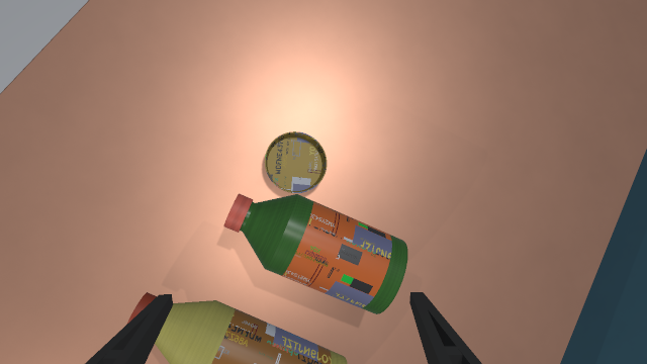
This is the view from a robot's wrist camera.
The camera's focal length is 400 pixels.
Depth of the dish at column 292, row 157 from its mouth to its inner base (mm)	9
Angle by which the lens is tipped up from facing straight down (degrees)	15
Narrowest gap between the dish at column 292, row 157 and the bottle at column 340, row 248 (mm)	10
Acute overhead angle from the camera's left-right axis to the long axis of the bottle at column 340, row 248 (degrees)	22
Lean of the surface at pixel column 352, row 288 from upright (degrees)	49
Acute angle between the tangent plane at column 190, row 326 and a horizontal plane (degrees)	35
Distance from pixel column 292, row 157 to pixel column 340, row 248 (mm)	112
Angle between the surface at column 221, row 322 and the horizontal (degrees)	44
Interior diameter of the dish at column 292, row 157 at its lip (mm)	57
